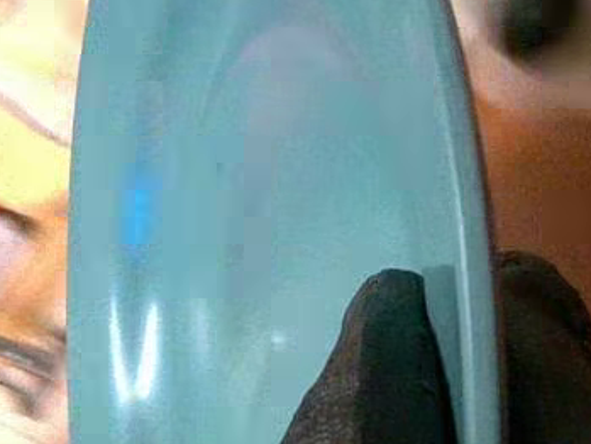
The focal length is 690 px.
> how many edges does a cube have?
12 edges
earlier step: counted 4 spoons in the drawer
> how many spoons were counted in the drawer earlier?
4 spoons
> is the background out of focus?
yes, the background looks blurry.
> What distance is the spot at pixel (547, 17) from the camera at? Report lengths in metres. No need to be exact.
0.28
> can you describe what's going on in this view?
a smooth, shiny blue-green object with a curved rim fills most of the view, with bright reflections on its surface. a dark, fabric-like tip overlaps it at the lower right, and more dark material shows past the rim. the background is blurry, with orange-brown and pale yellowish areas.
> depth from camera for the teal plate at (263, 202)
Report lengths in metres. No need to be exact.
0.16
